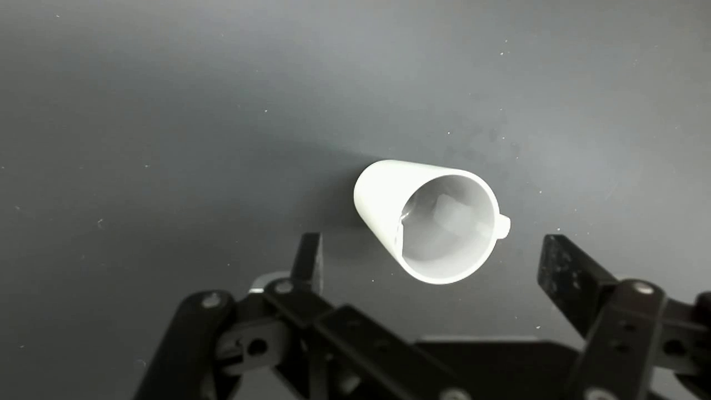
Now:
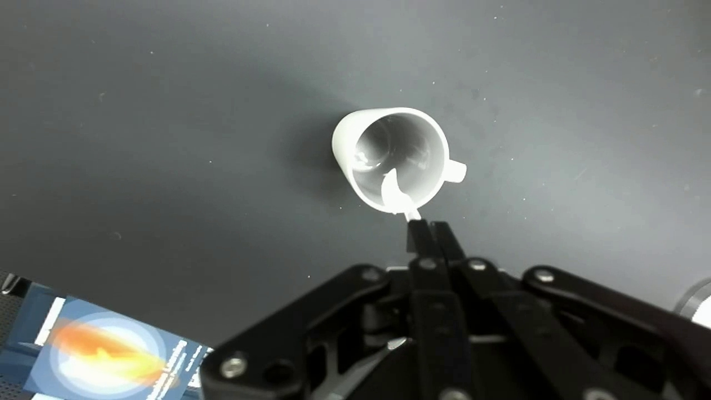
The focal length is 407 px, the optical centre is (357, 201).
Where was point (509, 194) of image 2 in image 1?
[542, 227]
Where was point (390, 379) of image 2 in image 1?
on the gripper
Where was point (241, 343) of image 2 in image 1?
on the gripper
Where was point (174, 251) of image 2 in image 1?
hidden
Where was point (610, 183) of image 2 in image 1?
[641, 194]
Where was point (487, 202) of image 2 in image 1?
[521, 240]
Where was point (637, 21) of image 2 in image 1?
[646, 26]
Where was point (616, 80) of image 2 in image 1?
[632, 90]
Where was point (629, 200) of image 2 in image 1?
[662, 206]
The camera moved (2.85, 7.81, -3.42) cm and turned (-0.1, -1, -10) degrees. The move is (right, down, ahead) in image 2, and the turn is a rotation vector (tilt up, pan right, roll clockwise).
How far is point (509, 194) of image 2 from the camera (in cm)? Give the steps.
Match in image 1: (542, 227)
Lens distortion: small
Without the rotation = (542, 227) rotated by (0.1, 1, 10) degrees = (543, 259)
Disparity in y = 259 - 194 = 65 px
Pixels from centre = 259 - 201 = 58 px
Depth = (focal length · move down - pixels from centre · move ahead) / disparity = (407 · 7.81 - 58 · (-3.42)) / 65 = (3178.67 - (-198.36)) / 65 = 3377.03 / 65 = 52.0 cm
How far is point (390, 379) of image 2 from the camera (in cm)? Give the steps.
Match in image 1: it moves with the camera, so can't triangulate
Depth by eye ≈ 8.4 cm
